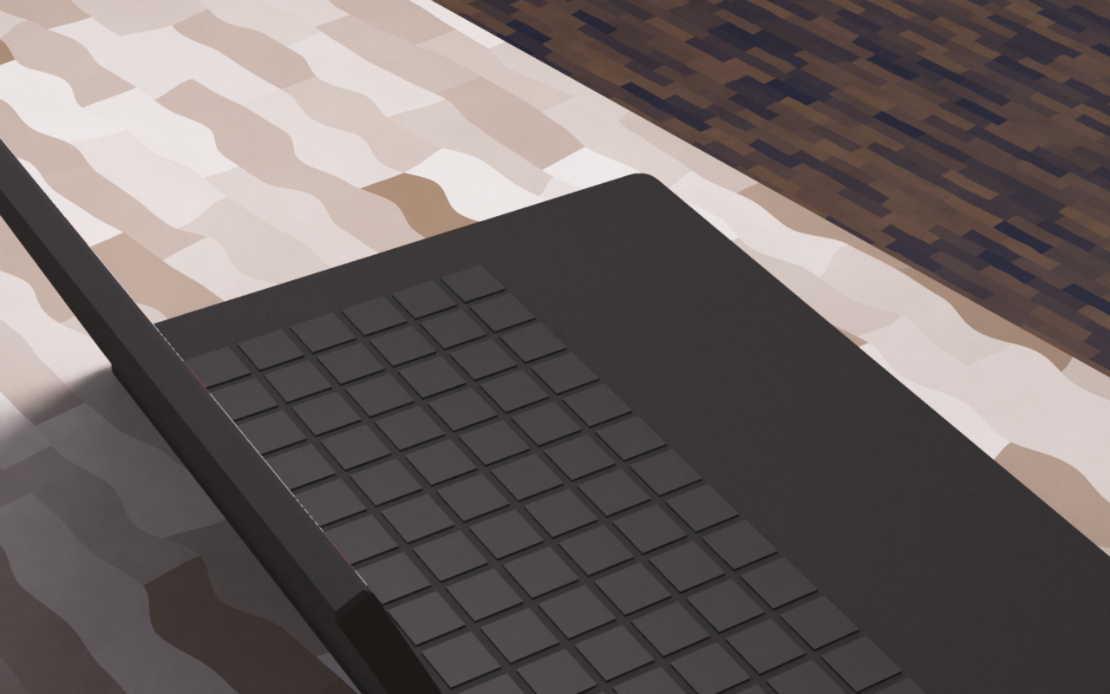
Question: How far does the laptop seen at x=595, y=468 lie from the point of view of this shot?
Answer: 69.9 cm

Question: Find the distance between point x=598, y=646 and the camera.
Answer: 63.7 cm

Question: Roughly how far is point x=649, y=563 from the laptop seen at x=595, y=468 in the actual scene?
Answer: 4.4 cm

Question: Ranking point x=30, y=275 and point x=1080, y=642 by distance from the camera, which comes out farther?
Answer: point x=30, y=275

